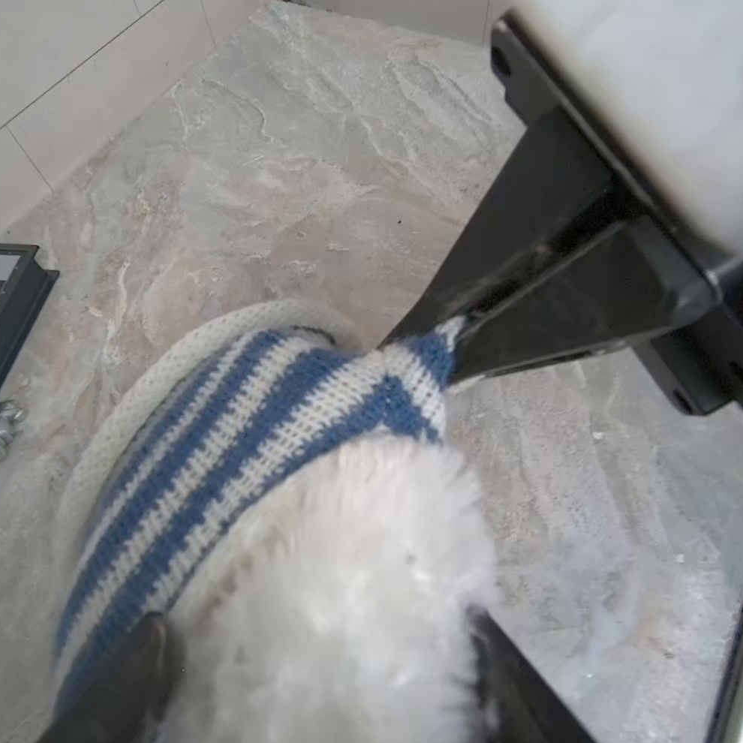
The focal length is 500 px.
### If a hook dragged the striped sweater at (241, 429) horizontally until it lined up with the picture's centre, would it move right or left?
Right

### I want a half-size crop that includes the part of the striped sweater at (241, 429). Which half do I discard, left or right?
Right

